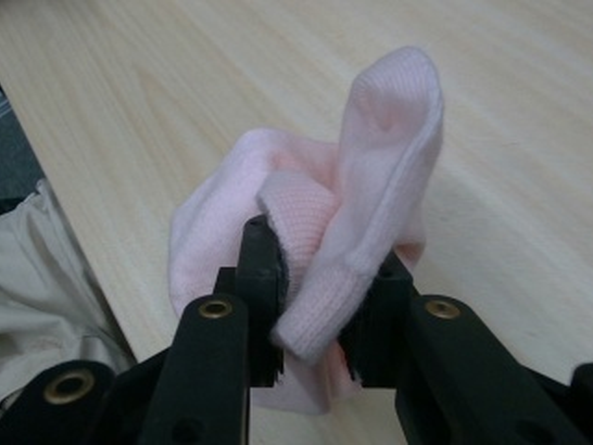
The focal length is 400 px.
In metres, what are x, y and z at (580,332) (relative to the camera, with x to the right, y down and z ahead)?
(0.089, 0.035, 0.132)

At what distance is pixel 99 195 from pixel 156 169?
0.030 meters

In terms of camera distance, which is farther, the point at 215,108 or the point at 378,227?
the point at 215,108

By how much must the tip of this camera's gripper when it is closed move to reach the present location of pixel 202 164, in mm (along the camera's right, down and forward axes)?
(-44, -32, 65)

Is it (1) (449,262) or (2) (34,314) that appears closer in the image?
(1) (449,262)

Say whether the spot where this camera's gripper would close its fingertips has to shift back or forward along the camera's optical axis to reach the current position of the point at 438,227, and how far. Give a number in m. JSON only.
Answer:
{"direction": "forward", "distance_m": 0.038}

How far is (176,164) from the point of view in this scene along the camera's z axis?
0.180 m

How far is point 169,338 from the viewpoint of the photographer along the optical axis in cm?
15.2

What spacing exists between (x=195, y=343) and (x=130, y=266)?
117mm

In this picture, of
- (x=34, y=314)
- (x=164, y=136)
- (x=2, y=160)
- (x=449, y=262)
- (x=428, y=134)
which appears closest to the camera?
(x=428, y=134)

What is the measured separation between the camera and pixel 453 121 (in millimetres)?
165

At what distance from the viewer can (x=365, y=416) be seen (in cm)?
13.2

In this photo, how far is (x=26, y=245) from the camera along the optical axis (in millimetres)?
240

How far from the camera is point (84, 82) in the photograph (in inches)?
8.24

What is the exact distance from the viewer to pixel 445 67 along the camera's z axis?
0.175m

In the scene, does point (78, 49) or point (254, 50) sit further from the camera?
point (78, 49)

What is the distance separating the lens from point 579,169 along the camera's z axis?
151mm

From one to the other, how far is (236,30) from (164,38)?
0.134 ft

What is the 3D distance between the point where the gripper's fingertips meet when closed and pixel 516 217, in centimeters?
8.4

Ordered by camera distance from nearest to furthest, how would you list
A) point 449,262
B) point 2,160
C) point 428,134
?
point 428,134
point 449,262
point 2,160

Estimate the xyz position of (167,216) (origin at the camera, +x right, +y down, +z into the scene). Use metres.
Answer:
(-0.056, -0.003, 0.171)

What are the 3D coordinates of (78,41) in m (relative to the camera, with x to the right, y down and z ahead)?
(-0.125, -0.104, 0.222)

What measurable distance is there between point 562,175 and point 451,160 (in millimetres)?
38

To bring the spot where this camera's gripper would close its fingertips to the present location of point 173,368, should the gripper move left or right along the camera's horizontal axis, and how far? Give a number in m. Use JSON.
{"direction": "left", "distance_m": 0.019}

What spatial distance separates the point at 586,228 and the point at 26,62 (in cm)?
28.5

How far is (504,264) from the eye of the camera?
0.143 meters

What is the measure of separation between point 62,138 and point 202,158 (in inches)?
3.19
